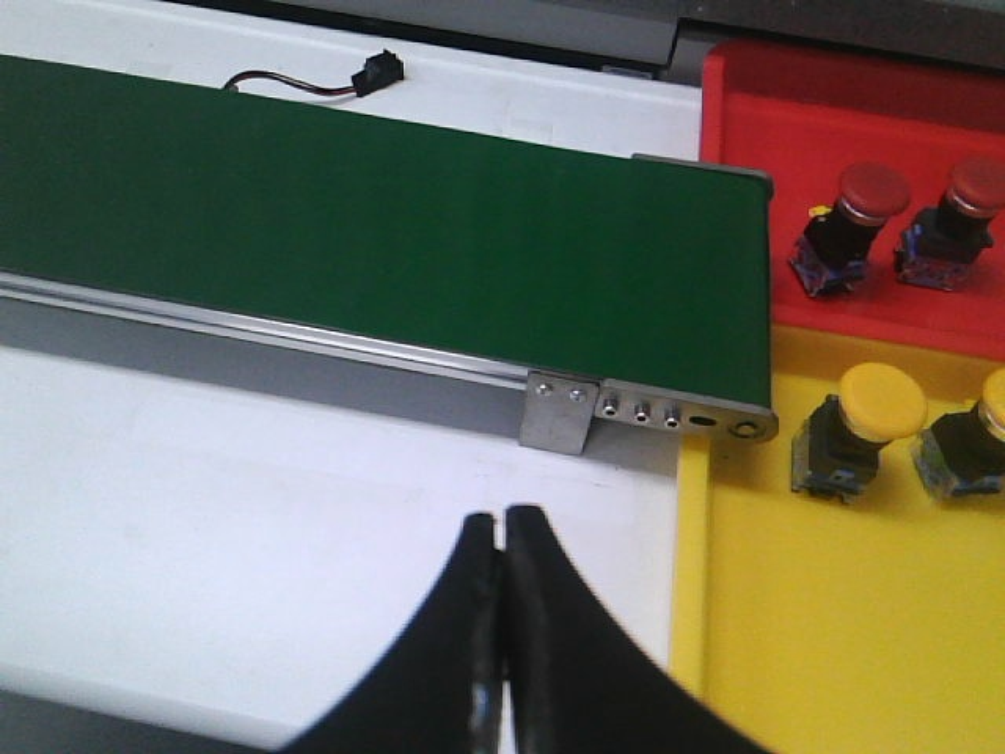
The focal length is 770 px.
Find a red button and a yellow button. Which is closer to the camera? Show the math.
Red button: pixel (873, 189), depth ≈ 41.0 cm
Yellow button: pixel (884, 407), depth ≈ 33.5 cm
Comparison: 33.5 < 41.0
Closer: yellow button
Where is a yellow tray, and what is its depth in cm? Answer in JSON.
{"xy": [839, 627], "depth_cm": 35.6}
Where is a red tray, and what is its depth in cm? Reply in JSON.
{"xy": [796, 113], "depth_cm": 56.5}
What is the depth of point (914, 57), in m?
0.531
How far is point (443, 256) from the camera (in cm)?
38.4
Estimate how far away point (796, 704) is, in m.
0.337
